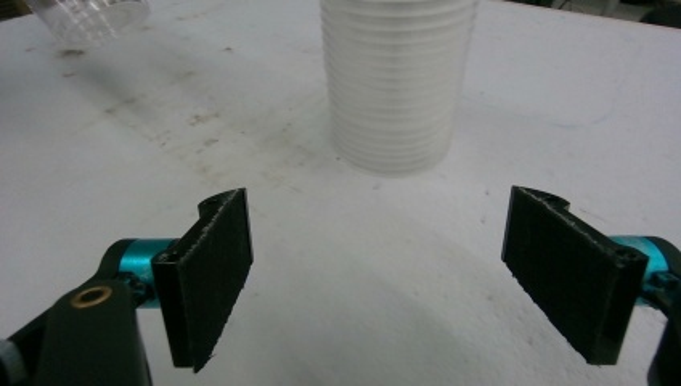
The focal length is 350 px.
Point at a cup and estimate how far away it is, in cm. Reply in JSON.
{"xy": [395, 41], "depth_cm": 13.8}
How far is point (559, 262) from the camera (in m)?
0.079
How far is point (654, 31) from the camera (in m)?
0.298
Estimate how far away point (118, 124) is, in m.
0.238
